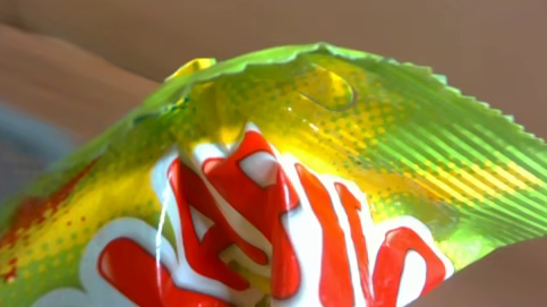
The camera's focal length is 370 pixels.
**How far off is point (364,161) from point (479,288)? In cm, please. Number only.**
77.8

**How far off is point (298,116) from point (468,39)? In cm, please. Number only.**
52.5

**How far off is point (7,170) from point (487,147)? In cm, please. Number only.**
65.1

